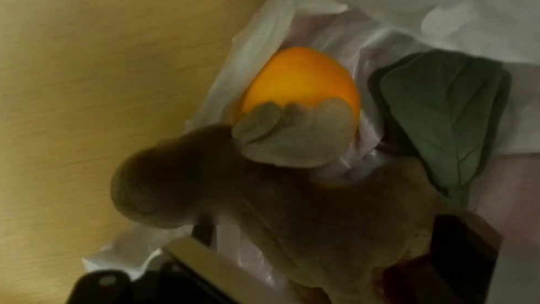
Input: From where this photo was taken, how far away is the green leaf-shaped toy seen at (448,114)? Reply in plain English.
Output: Seen from the camera, the green leaf-shaped toy seen at (448,114) lies at a depth of 10.2 inches.
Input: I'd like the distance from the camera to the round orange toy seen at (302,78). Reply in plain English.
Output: In this image, the depth of the round orange toy seen at (302,78) is roughly 9.3 inches.
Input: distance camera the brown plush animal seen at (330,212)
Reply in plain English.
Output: The distance from the camera to the brown plush animal seen at (330,212) is 8.7 inches.
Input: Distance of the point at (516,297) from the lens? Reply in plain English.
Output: From where the picture was taken, the point at (516,297) is about 3.7 inches away.
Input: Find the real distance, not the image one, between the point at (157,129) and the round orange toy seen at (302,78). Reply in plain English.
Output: A straight line from the point at (157,129) to the round orange toy seen at (302,78) would be 4.7 inches long.
